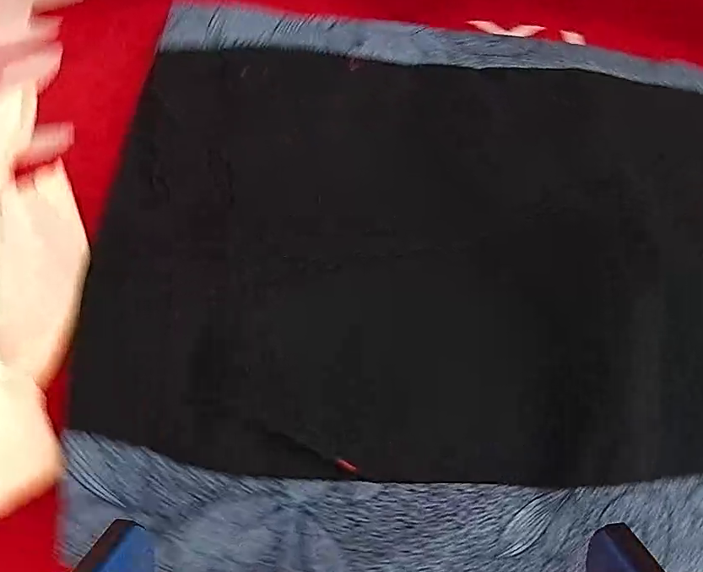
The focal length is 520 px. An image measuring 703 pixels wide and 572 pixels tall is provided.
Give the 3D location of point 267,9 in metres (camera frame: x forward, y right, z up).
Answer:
(0.327, -0.058, 0.196)

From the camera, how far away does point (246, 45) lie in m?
0.31

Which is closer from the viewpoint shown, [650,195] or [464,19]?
[650,195]

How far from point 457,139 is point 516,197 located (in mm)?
49

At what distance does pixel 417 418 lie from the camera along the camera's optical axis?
0.23 m

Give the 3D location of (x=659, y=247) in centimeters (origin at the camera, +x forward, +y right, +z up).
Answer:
(26.4, 17.6, 2.9)

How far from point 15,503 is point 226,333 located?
0.452 feet

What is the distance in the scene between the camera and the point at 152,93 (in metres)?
0.29

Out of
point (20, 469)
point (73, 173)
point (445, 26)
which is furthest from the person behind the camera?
point (445, 26)

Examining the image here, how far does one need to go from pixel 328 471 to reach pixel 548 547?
0.370ft

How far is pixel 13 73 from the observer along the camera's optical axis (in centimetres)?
31.1

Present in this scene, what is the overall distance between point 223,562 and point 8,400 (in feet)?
0.43

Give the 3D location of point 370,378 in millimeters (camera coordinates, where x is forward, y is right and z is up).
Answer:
(229, 8, -41)

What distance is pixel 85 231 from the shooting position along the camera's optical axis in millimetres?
254

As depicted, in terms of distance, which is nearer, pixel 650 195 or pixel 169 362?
pixel 169 362

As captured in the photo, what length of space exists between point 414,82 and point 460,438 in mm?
219

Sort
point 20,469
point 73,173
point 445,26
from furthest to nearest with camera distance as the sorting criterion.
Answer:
1. point 445,26
2. point 73,173
3. point 20,469

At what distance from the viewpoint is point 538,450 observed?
223mm

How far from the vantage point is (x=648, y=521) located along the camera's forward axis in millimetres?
213

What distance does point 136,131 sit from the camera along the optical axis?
0.28 m

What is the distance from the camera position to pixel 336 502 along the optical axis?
0.689 feet
